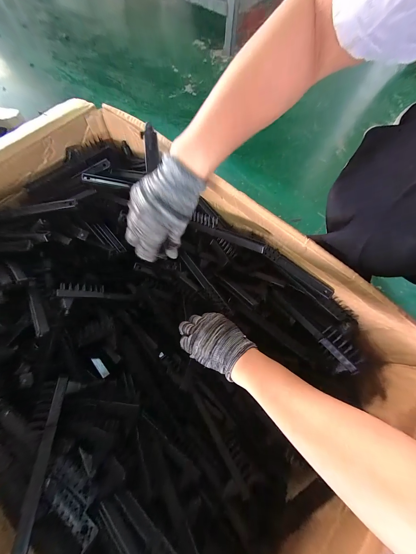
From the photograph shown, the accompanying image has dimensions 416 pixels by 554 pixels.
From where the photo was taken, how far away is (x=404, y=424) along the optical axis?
267mm

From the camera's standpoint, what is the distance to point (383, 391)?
0.310 m

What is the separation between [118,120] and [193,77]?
2.294ft

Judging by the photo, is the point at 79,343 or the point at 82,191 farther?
the point at 82,191

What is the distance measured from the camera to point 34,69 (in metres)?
0.910

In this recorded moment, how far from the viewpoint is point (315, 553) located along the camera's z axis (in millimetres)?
266

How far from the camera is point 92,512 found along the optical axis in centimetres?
25.2

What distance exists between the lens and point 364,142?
23.1 cm

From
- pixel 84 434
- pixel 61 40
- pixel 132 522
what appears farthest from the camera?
pixel 61 40

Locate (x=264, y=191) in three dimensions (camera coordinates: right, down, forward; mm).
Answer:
(188, -283, 671)

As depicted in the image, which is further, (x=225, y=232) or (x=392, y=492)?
(x=225, y=232)

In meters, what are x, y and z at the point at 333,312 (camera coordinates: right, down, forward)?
(0.214, 0.061, 0.346)

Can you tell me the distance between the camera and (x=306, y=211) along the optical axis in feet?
2.154

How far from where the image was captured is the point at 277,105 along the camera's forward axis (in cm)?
24.3

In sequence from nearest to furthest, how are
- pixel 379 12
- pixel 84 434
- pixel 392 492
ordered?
pixel 392 492 → pixel 379 12 → pixel 84 434

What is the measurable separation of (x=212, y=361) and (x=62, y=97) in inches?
46.63

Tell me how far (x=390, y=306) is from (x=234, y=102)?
12.63 inches

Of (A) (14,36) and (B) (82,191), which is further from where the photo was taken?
(A) (14,36)

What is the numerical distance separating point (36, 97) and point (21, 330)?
3.551ft

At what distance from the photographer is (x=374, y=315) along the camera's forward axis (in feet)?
0.997

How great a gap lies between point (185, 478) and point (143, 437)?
84 mm

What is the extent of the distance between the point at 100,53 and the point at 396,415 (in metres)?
1.412

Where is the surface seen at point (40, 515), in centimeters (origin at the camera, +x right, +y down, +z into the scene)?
(-19.2, 27.3, 23.2)
